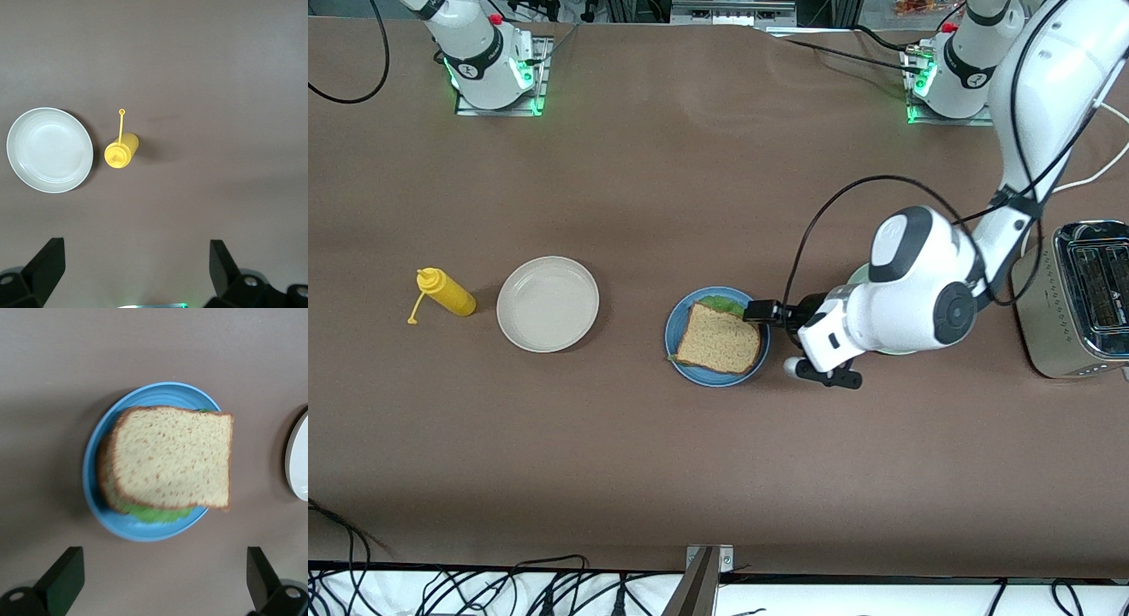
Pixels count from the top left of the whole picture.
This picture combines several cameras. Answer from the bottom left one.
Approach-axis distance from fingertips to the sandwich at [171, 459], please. 115 mm or so.
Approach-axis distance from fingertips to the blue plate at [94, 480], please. 143 mm or so.
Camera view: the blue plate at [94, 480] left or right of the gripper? Left, I think.
